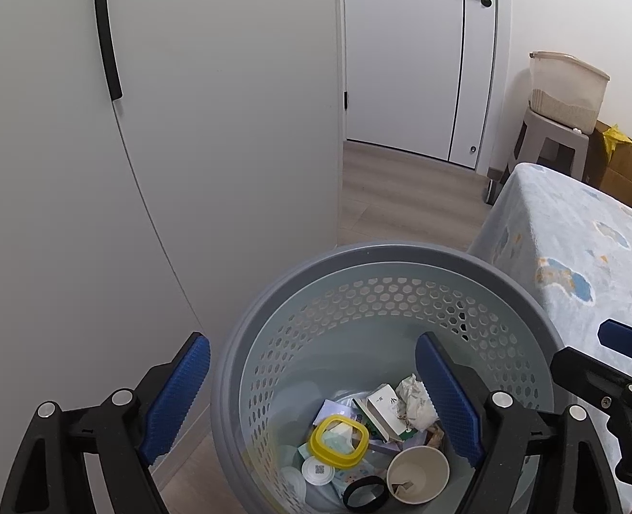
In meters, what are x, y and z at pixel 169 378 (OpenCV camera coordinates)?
(-0.046, 0.038, 0.079)

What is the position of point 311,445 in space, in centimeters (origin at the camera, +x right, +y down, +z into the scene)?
(-0.5, 22.2, 30.0)

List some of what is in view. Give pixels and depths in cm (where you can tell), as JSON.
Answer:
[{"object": "grey perforated trash basket", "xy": [407, 257], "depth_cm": 26.4}, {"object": "white wardrobe door", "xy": [143, 130], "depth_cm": 26.1}, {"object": "white carton", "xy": [383, 411], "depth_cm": 33.2}, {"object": "black ring", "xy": [365, 494]}, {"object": "paper cup", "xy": [418, 474], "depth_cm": 25.2}, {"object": "plastic tub", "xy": [568, 86]}]

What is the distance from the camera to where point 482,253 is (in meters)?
0.53

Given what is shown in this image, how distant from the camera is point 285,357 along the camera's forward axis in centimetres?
26.3

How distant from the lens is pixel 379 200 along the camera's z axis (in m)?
1.20

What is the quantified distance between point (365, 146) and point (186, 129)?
4.864 ft

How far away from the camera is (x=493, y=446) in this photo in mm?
51

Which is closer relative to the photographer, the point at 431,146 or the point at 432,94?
the point at 432,94

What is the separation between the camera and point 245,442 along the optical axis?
15.4 centimetres

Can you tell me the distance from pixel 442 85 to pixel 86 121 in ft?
4.92

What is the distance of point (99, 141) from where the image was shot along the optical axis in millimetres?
220

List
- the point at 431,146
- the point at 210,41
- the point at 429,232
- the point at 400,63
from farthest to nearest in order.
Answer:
the point at 431,146 > the point at 400,63 > the point at 429,232 > the point at 210,41

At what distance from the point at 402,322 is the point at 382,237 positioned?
2.401ft

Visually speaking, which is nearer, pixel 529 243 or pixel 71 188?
pixel 71 188

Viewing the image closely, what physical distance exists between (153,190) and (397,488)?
43.8 centimetres

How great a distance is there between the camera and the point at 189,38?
253 mm

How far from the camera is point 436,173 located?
138.5cm
